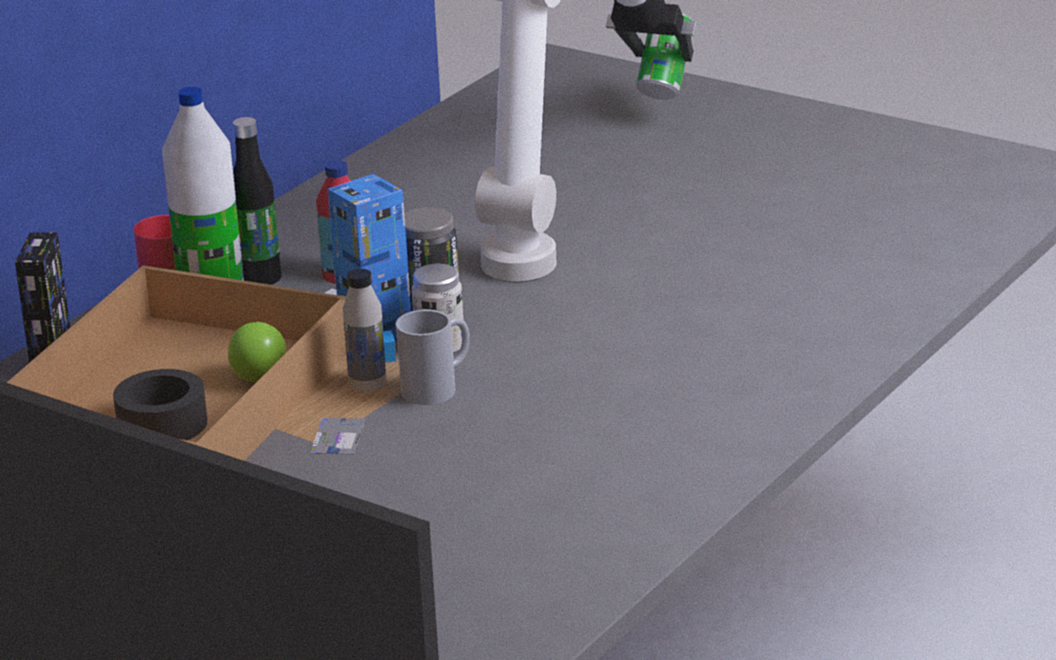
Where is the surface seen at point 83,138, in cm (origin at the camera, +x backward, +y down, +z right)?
(-389.9, -27.5, -63.6)

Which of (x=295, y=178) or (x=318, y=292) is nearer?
(x=318, y=292)

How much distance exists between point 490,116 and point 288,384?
938mm

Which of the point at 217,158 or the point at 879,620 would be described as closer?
the point at 217,158

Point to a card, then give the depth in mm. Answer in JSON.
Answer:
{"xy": [337, 436], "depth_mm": 3316}

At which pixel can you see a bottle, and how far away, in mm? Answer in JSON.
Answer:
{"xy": [201, 192], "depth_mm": 3519}

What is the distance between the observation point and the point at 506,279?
366.4 cm

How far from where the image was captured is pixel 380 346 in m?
3.398

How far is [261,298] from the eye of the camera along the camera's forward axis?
3530 mm

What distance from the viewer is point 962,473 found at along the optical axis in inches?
183.35

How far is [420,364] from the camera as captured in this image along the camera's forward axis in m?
3.351

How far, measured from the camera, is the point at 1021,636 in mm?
4216

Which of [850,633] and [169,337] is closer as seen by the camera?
[169,337]

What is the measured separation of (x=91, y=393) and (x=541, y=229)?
646 millimetres

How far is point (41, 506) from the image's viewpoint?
9.366 feet

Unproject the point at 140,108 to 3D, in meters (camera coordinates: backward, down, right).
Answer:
(-3.988, -0.324, -0.567)

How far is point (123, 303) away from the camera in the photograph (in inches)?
139.46

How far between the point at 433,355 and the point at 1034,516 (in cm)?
154.2

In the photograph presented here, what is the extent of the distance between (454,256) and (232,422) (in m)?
0.442
